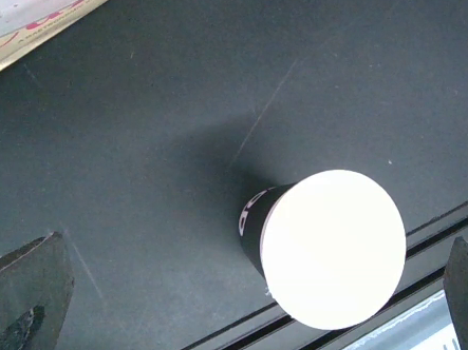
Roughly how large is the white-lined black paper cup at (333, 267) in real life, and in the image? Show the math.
Actual span ≈ 8.4 cm
Edge pixels: (305, 180), (351, 324)
Apparent span = √((351 - 305)² + (324 - 180)²) = 151 px
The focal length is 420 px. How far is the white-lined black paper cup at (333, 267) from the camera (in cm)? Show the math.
Distance = focal length · actual span / apparent span = 420 · 8.4 / 151 = 23.4 cm
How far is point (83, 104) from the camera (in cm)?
30.6
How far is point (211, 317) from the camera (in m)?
0.31
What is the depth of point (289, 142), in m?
0.35
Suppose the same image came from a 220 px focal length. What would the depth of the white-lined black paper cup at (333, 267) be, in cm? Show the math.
Distance = focal length · actual span / apparent span = 220 · 8.4 / 151 = 12.2 cm
